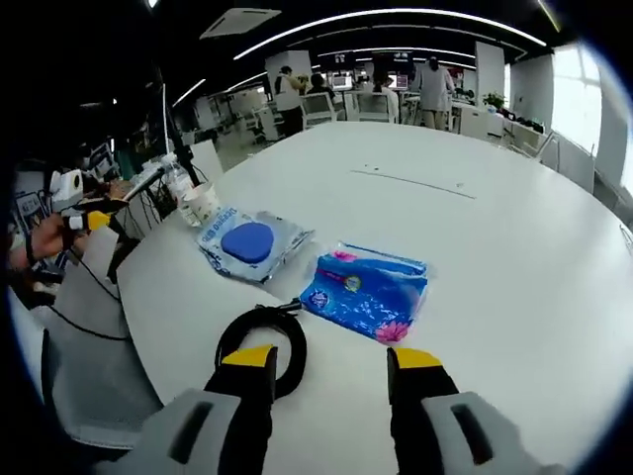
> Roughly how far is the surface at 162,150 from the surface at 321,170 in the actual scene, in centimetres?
Best guess: 50.9 cm.
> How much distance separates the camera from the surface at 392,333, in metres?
About 0.193 m from the camera.
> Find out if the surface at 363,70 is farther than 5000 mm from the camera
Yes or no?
No
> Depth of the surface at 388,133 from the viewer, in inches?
Close to 27.8 in.
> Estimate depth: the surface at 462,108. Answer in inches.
Its depth is about 73.5 in.
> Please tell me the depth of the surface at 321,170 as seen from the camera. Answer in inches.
Roughly 19.7 in from the viewpoint.
